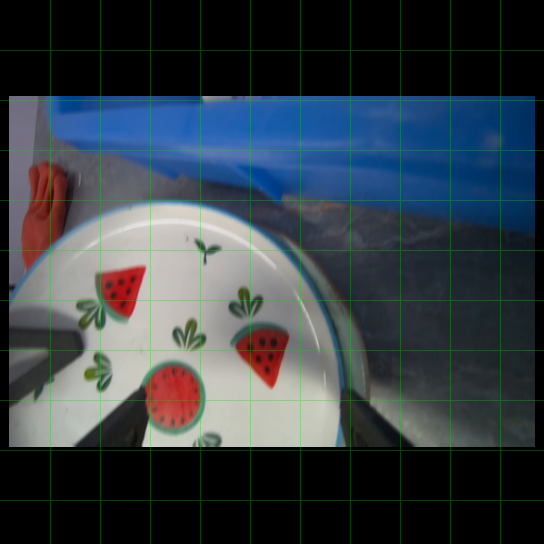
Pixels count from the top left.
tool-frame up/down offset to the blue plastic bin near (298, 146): up by 9 cm
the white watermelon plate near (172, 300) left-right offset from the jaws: left by 4 cm
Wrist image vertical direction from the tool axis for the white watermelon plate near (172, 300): up
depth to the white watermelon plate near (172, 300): 14 cm
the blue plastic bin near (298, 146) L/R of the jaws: right
